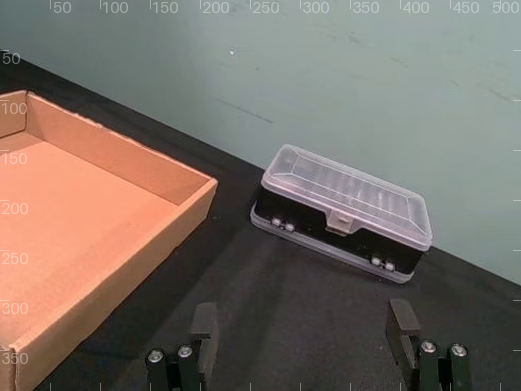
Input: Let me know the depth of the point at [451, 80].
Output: 0.608 m
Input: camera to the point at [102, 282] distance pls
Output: 0.226 m
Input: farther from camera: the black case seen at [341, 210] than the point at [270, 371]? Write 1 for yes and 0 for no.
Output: 1
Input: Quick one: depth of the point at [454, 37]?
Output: 0.583 m
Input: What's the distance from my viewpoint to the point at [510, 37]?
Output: 0.558 m
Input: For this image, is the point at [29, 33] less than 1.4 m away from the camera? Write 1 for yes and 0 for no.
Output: 1
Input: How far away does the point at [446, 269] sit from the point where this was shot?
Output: 0.421 m
